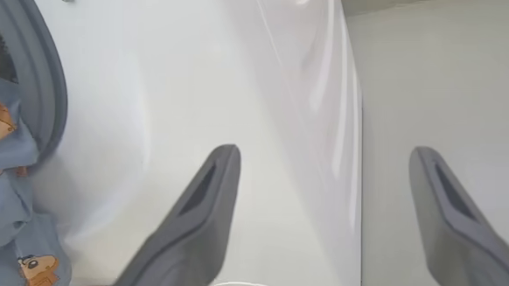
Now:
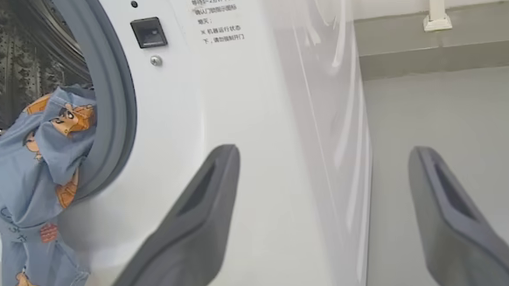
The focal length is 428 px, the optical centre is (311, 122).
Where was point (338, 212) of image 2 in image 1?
[320, 160]
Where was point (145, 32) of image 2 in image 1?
out of view
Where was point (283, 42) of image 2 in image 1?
out of view
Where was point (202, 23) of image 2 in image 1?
out of view
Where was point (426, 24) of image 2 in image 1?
out of view
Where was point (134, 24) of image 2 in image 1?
out of view
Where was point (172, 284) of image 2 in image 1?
on the gripper
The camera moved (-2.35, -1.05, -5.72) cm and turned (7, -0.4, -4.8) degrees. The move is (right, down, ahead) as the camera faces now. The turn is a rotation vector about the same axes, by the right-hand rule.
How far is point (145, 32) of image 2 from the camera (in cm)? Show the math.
Same point in image 1: out of view, so can't triangulate
Estimated depth ≈ 31.5 cm
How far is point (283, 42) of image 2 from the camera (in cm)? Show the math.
Same point in image 1: out of view, so can't triangulate
Estimated depth ≈ 30.6 cm
